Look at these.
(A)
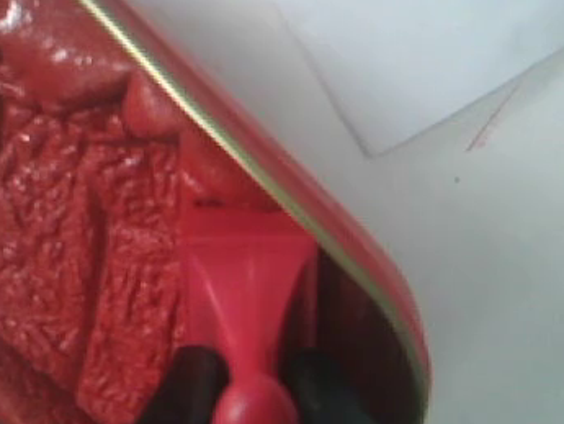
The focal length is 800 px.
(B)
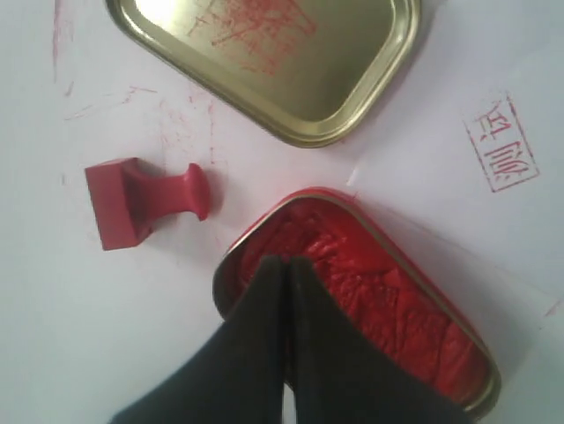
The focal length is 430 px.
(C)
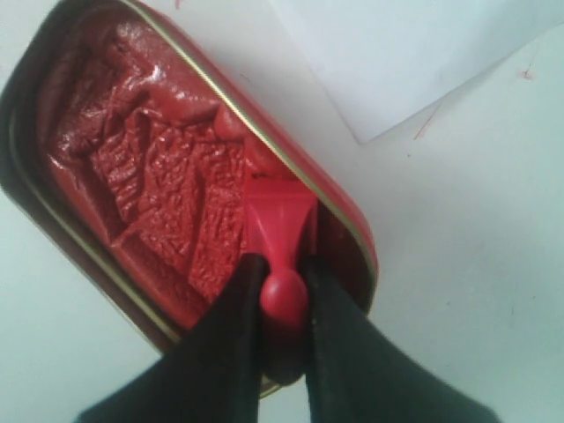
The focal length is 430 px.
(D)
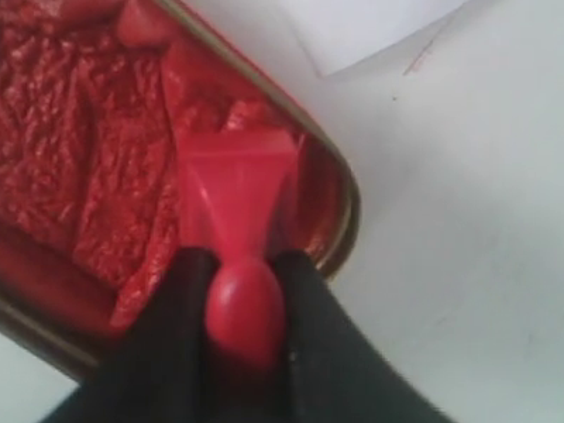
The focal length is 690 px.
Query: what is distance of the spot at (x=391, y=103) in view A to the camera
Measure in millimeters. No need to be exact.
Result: From where the picture was taken, the spot at (x=391, y=103) in view A is about 174 mm away.
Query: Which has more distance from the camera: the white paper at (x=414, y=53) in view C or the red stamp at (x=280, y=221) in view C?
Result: Of the red stamp at (x=280, y=221) in view C and the white paper at (x=414, y=53) in view C, the one with the larger depth is the white paper.
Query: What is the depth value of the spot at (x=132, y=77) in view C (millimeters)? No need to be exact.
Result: Along the camera's viewing axis, the spot at (x=132, y=77) in view C is 146 mm out.
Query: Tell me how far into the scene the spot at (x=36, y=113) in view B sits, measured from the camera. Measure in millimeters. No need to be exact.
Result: The depth of the spot at (x=36, y=113) in view B is 227 mm.
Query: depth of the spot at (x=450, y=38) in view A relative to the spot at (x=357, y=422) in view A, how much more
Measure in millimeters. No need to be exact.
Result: With the spot at (x=357, y=422) in view A set to zero depth, the spot at (x=450, y=38) in view A sits at 77 mm.
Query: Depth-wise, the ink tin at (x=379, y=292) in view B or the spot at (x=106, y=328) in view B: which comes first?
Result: Looking at the ink tin at (x=379, y=292) in view B and the spot at (x=106, y=328) in view B, what sits nearer the lens is the ink tin at (x=379, y=292) in view B.
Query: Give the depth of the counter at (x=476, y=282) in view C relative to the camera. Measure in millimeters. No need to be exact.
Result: The estimated depth of the counter at (x=476, y=282) in view C from the camera is 182 mm.
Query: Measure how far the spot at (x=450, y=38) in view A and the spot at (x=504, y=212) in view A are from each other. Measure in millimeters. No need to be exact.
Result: The Euclidean distance from the spot at (x=450, y=38) in view A to the spot at (x=504, y=212) in view A measures 39 mm.
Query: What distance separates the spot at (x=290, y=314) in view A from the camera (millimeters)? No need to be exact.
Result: Along the camera's viewing axis, the spot at (x=290, y=314) in view A is 107 mm out.
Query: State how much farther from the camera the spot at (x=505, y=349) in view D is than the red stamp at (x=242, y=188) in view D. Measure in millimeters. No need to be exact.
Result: Measured from the camera, the spot at (x=505, y=349) in view D sits behind the red stamp at (x=242, y=188) in view D by 95 mm.
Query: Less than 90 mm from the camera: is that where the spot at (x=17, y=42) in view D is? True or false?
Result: False
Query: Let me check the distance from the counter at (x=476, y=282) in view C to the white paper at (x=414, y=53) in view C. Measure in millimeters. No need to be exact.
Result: The vector from the counter at (x=476, y=282) in view C to the white paper at (x=414, y=53) in view C has a length of 97 mm.
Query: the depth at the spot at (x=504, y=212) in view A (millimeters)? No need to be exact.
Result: The spot at (x=504, y=212) in view A appears at a camera distance of 179 mm.
